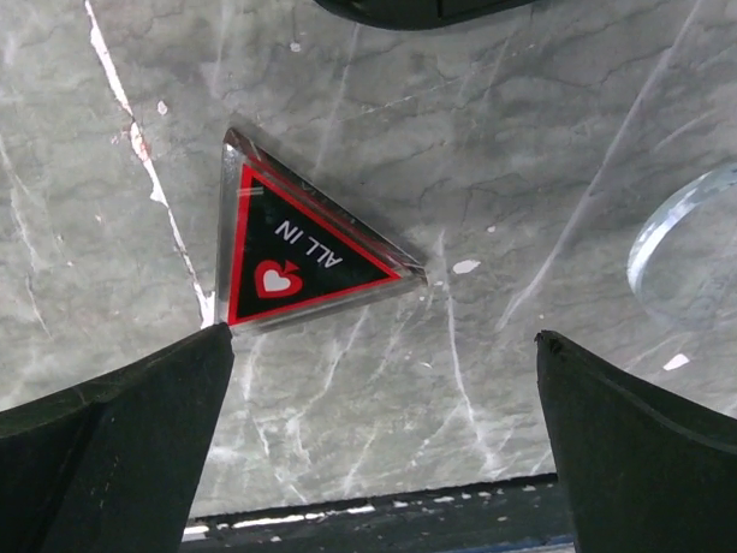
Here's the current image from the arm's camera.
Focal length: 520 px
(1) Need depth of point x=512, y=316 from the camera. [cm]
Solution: In this image, the depth of point x=512, y=316 is roughly 18.1 cm.
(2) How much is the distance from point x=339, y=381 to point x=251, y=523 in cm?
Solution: Measured point to point, point x=339, y=381 and point x=251, y=523 are 11.2 cm apart.
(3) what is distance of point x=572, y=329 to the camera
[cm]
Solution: Point x=572, y=329 has a depth from the camera of 18.6 cm.
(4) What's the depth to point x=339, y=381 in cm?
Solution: The camera sees point x=339, y=381 at a depth of 19.7 cm.
